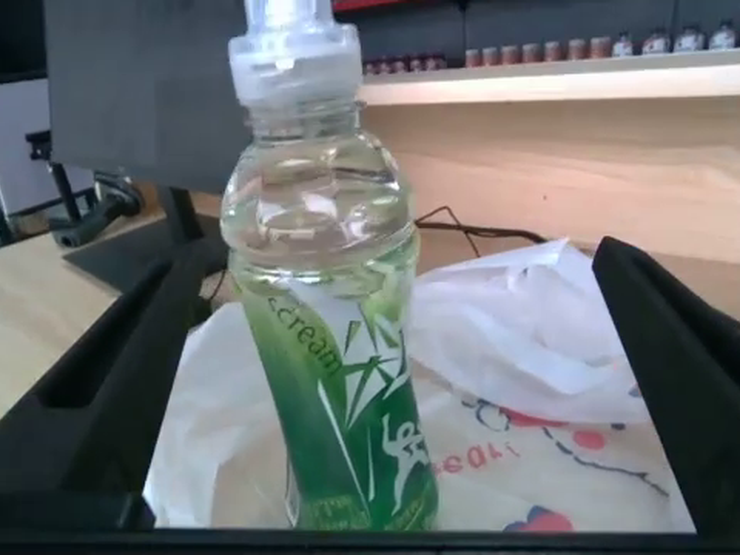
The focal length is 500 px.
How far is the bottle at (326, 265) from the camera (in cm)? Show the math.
Actual span ≈ 6.2 cm
Edge pixels: (232, 272), (415, 259)
Span in pixels = sqrt((415 - 232)^2 + (272 - 259)^2) = 183 px
Distance from the camera = focal length * actual span / span in pixels = 500 * 6.2 / 183 = 16.9 cm
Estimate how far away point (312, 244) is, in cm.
15.8
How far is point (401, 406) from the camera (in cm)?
19.1
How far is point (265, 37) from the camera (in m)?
0.146
